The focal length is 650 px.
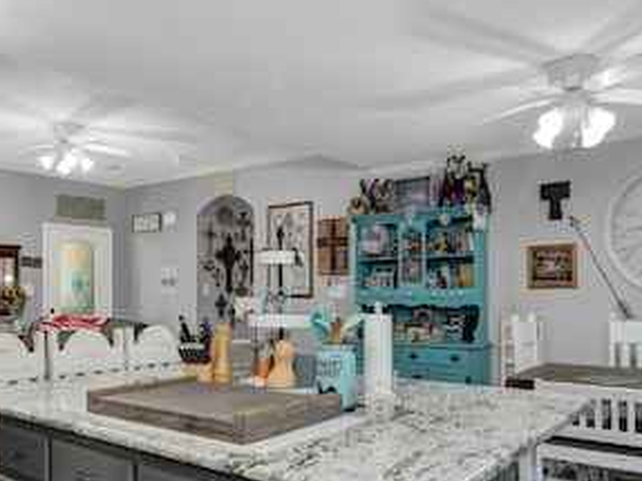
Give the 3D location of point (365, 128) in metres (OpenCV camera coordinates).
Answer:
(0.30, -0.75, 4.42)

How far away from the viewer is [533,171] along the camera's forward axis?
500 centimetres

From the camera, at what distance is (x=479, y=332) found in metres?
5.09

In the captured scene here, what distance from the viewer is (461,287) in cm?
518

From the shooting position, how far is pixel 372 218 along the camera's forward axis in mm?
5455

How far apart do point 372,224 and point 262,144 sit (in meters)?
1.22

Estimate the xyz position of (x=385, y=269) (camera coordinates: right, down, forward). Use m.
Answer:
(0.55, 0.25, 5.56)

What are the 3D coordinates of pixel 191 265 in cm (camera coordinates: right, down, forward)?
(-141, 27, 696)

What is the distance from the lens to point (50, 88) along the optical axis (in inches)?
157

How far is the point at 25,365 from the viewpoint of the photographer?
2.42 m

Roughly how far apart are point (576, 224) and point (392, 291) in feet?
4.89

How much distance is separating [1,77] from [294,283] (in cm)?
317

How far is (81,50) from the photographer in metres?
3.01

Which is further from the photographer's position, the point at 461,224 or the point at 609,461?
the point at 461,224

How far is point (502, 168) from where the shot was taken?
5144 mm

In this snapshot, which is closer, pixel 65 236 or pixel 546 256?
pixel 546 256

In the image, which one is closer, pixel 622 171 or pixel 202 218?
pixel 622 171

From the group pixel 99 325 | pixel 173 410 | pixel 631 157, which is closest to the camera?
pixel 173 410

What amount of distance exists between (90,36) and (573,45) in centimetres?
215

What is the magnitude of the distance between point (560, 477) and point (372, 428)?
9.90ft

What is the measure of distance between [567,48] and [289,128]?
196cm

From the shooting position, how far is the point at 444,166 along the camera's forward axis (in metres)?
5.37

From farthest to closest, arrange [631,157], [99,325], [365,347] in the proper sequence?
1. [99,325]
2. [631,157]
3. [365,347]
